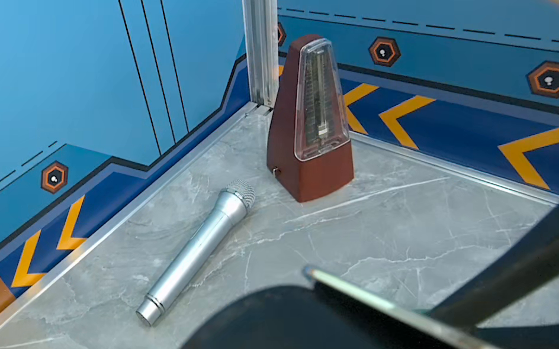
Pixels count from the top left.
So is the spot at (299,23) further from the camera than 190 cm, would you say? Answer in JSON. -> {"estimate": false}
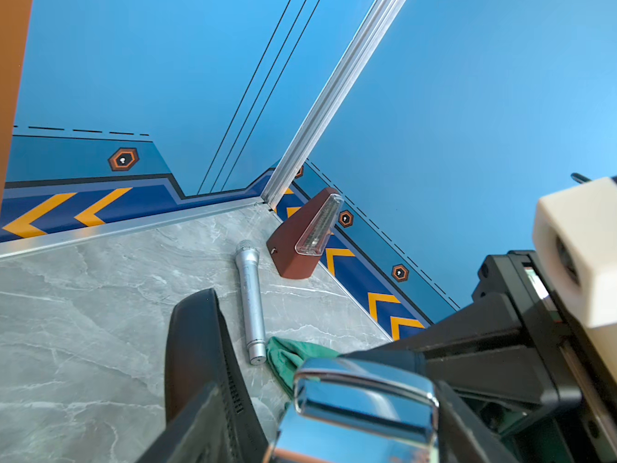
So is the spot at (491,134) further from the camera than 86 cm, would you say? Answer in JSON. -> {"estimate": false}
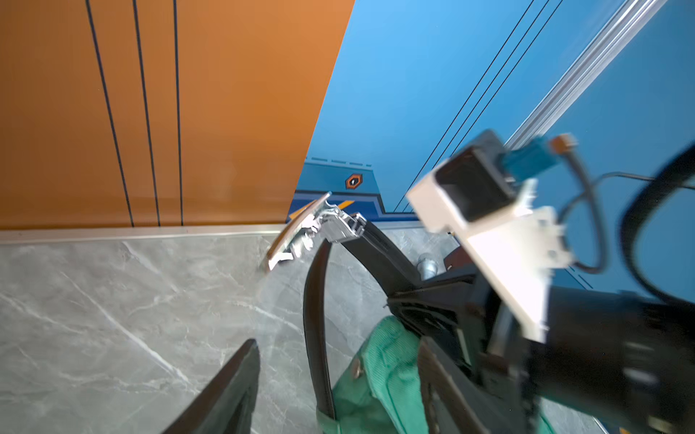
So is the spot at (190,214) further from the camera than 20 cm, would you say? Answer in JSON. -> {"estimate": true}
